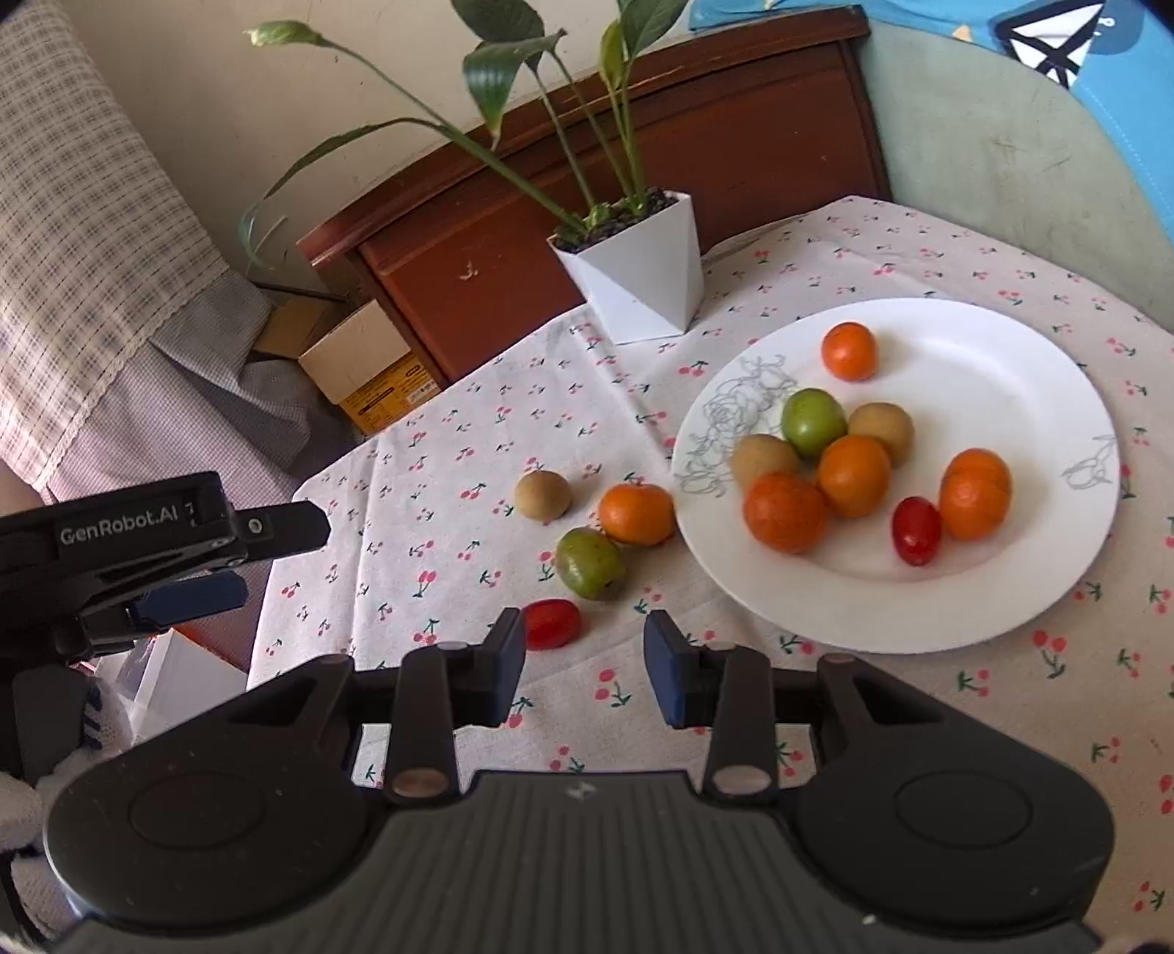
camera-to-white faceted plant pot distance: 0.325 meters
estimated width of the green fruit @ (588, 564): 0.032 meters
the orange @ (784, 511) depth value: 0.183 meters
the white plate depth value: 0.206 meters
